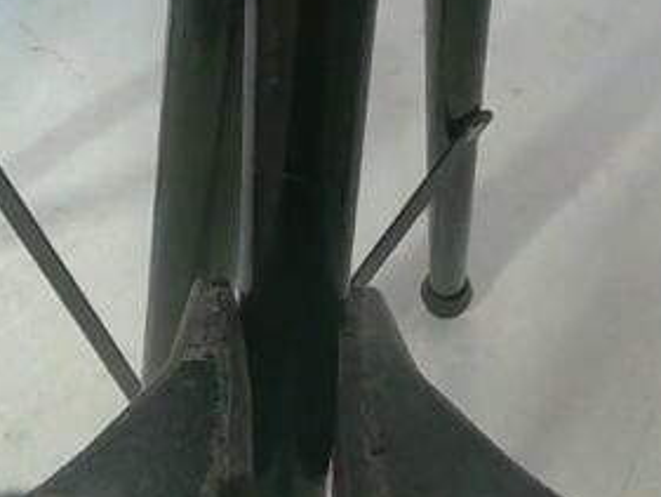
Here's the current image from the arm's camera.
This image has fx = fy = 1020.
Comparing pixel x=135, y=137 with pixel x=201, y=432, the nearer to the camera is pixel x=201, y=432.
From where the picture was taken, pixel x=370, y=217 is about 41 cm away.
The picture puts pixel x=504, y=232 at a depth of 42 cm.
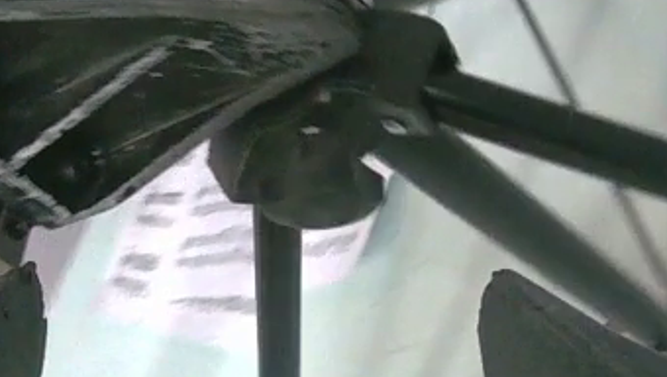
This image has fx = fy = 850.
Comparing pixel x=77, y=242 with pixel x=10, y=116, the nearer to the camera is pixel x=10, y=116.
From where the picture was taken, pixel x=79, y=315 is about 67 cm away.
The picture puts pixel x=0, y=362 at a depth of 12 cm.
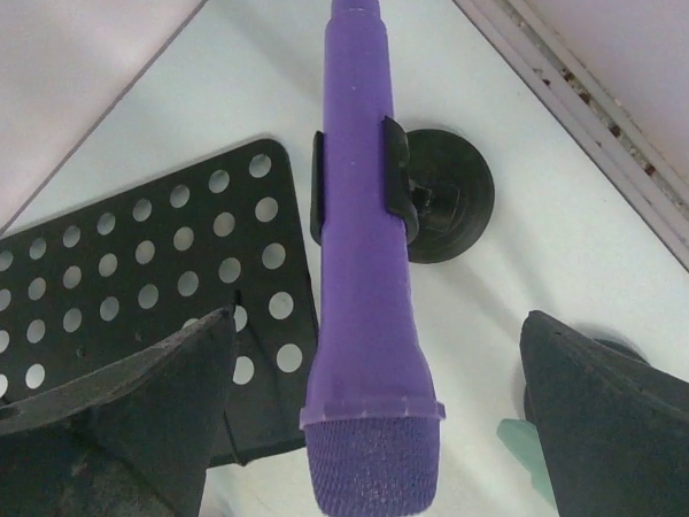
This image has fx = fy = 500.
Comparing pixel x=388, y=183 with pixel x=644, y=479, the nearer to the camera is pixel x=644, y=479.
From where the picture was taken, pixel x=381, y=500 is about 15 cm away.
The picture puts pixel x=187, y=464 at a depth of 11 cm.
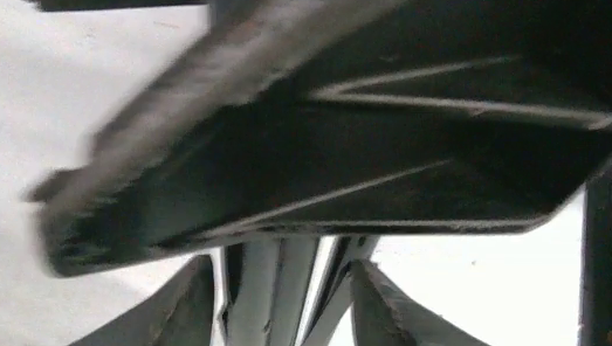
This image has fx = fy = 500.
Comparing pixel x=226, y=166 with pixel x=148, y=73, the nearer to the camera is pixel x=226, y=166.
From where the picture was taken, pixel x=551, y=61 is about 8 cm away.
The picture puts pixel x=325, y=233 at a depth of 8 cm.
